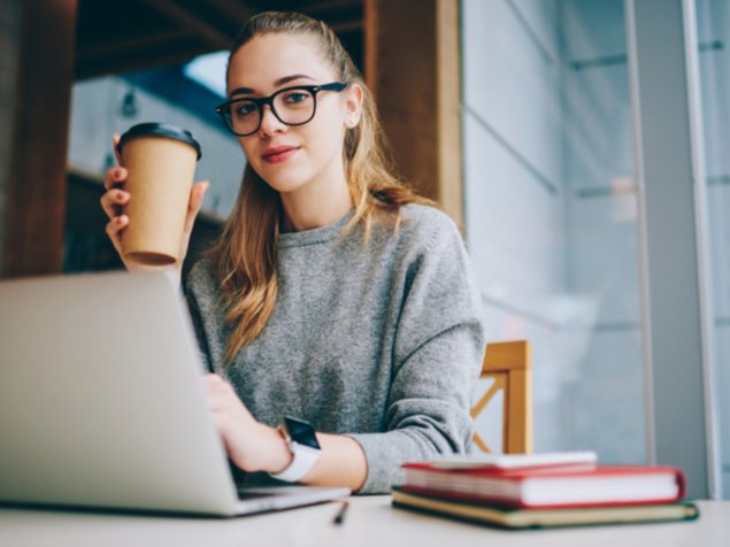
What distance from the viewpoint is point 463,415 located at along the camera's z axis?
3.43ft

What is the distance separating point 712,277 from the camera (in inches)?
96.4

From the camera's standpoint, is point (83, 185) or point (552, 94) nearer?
point (552, 94)

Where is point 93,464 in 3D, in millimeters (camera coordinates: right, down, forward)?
(-220, 155, 641)

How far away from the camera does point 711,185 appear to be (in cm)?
250

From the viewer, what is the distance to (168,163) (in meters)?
0.86

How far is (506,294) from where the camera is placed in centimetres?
276

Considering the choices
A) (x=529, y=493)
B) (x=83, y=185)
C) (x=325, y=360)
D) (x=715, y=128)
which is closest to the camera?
(x=529, y=493)

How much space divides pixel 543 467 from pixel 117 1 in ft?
13.2

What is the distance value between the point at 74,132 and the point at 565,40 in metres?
2.30

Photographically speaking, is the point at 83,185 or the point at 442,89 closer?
the point at 442,89

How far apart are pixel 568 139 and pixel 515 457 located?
231 centimetres

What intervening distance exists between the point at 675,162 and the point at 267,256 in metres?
1.68

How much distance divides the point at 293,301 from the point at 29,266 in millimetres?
1840

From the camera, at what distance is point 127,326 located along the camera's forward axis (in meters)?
0.56

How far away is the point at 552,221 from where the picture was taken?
2746 mm

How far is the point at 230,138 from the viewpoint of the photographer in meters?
5.20

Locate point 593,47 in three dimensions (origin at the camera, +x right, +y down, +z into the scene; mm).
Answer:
(799, -789, 2723)

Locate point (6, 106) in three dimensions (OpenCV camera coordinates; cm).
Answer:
(-126, -59, 281)

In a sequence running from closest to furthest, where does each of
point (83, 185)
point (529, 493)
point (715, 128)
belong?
point (529, 493), point (715, 128), point (83, 185)

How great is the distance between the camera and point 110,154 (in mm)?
3895

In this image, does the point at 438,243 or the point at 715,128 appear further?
the point at 715,128

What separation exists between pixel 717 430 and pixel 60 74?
2644 mm
